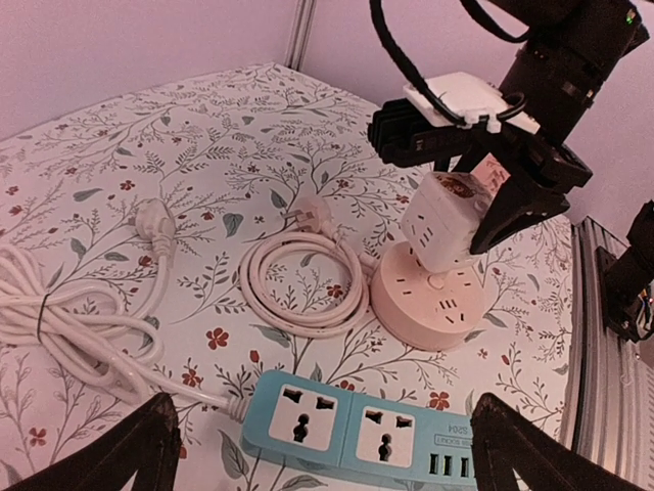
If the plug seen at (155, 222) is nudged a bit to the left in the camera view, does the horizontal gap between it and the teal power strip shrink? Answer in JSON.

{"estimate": "no"}

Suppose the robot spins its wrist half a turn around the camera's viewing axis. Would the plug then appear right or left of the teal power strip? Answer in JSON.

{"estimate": "right"}

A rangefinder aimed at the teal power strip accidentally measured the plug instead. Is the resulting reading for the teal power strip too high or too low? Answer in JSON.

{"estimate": "too high"}

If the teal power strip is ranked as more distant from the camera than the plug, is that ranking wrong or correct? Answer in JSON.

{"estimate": "wrong"}

